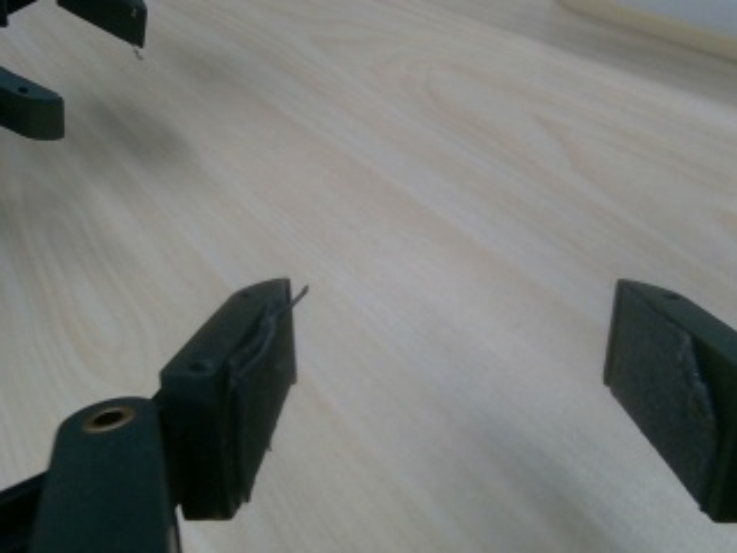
How far away does point (109, 72) sit from the point where this was shot? Round it.
Answer: 14 inches
Estimate depth: point (593, 201). Round it.
Answer: 7 inches
What depth does the camera see point (551, 300) at? Round it.
Answer: 7 inches
need distance point (116, 208) to point (150, 296)
Round it.
Answer: 3 inches
Need the farther of point (116, 208) and point (150, 296) from the camera.
Answer: Point (116, 208)
